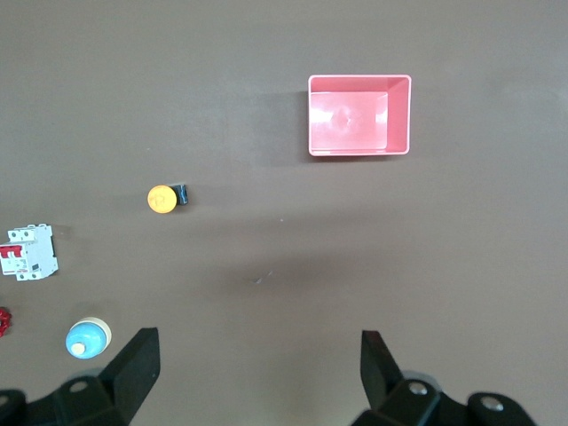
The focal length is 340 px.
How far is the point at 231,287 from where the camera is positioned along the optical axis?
57.5cm

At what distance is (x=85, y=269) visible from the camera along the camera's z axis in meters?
0.555

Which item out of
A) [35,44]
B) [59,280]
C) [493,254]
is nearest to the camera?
[35,44]

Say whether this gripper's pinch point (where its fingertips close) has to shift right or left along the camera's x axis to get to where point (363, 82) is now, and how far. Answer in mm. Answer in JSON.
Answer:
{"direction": "right", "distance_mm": 123}

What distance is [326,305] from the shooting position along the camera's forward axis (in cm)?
59.1

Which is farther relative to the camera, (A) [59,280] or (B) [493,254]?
(B) [493,254]

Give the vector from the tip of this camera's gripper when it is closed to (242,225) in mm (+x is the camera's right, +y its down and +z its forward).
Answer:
(-60, -41, 397)

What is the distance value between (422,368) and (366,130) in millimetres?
438

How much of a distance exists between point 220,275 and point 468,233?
42.8 centimetres

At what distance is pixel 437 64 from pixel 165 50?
42.3 cm

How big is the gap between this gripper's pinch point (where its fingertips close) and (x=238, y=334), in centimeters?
45.5

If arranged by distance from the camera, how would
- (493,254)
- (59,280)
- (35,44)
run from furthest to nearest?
(493,254) → (59,280) → (35,44)

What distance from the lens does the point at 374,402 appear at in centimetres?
12.5

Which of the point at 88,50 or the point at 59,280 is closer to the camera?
the point at 88,50

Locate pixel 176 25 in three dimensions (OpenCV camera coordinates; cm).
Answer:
(-16.4, -28.2, 50.8)

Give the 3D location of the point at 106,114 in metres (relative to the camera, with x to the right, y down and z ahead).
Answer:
(-0.275, -0.152, 0.520)

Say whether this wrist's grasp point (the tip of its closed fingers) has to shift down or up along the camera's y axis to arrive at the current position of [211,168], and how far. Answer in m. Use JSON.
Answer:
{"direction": "up", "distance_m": 0.133}

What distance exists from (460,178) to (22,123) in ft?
2.286

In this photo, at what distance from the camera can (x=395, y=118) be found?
51.9 cm

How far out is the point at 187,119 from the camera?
0.529 meters

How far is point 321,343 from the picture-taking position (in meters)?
0.601

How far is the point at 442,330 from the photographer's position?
61.2 cm

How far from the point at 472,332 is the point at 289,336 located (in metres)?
0.332

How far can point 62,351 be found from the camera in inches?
22.61

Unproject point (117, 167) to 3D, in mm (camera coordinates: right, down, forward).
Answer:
(-263, -74, 534)

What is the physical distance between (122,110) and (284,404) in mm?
567

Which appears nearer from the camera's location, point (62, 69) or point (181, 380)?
point (62, 69)
